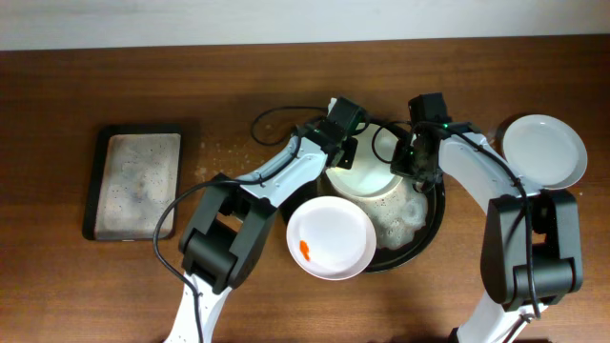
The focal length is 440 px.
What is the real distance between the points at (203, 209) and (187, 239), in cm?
4.6
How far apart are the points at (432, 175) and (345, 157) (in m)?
0.173
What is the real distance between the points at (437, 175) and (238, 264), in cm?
47.6
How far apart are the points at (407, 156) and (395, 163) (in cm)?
2.7
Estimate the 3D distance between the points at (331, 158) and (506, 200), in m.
0.290
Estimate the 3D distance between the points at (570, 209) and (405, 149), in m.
0.396
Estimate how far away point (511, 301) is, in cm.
49.1
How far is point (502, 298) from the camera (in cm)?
49.4
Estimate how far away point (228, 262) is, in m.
0.537
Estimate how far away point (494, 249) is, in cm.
49.9
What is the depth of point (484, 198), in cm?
55.5
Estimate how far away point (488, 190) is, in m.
0.541
